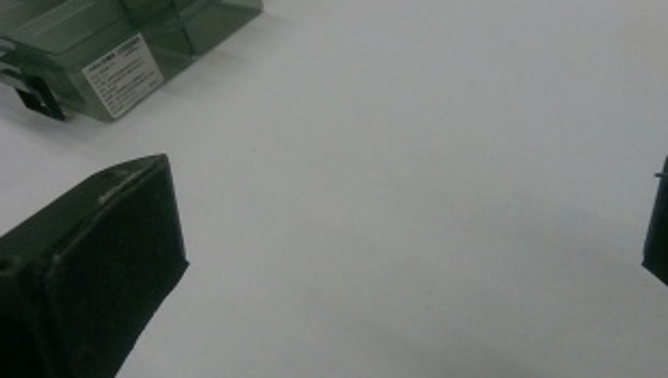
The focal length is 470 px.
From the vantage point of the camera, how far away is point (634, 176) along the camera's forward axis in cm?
16.5

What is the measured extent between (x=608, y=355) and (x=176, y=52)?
0.801 ft

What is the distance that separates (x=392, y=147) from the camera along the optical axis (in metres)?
0.20

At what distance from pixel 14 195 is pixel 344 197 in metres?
0.15

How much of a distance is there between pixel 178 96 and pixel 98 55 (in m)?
0.04

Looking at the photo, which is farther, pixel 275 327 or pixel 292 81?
pixel 292 81

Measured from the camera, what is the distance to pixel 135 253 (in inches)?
3.11

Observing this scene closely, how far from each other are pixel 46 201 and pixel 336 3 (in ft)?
0.65

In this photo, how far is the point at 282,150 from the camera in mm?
212

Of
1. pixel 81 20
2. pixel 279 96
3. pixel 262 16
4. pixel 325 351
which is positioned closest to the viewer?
pixel 325 351

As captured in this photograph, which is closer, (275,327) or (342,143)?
(275,327)

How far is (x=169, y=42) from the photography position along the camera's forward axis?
25.7 centimetres

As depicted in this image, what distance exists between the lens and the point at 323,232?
176 millimetres

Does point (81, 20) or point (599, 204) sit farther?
point (81, 20)

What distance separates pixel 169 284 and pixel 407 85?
0.557 ft

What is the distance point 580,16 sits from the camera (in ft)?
0.80

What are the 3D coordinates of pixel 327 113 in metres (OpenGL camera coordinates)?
(-0.002, 0.036, -0.225)

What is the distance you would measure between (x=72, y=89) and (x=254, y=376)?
17.0 centimetres

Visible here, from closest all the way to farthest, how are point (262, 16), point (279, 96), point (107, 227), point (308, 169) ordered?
point (107, 227) → point (308, 169) → point (279, 96) → point (262, 16)

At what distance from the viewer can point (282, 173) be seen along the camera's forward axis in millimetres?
202

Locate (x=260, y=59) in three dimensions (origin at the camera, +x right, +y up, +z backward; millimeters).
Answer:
(-41, 74, -270)

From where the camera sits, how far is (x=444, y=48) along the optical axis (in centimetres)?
24.5

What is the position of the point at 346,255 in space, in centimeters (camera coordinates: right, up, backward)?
(0.5, -2.4, -16.7)
